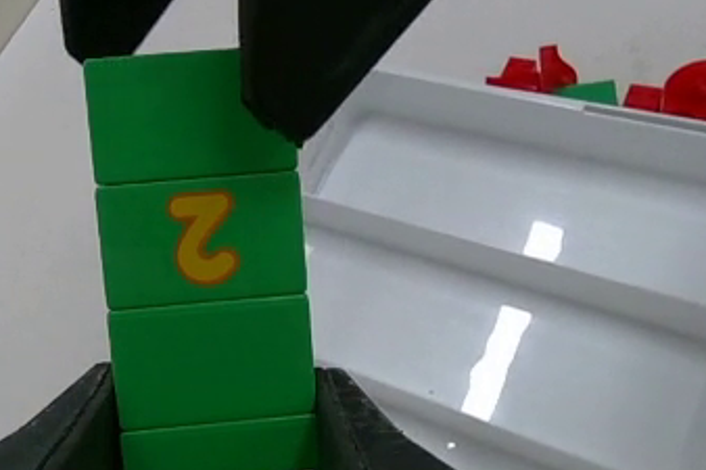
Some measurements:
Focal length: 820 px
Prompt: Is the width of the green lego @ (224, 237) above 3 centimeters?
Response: no

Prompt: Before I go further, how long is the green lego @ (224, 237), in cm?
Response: Roughly 3.1 centimeters at its longest.

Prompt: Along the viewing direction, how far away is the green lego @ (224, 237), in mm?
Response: Somewhere near 128 millimeters.

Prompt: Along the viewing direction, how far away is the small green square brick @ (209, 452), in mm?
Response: Depth: 131 millimeters.

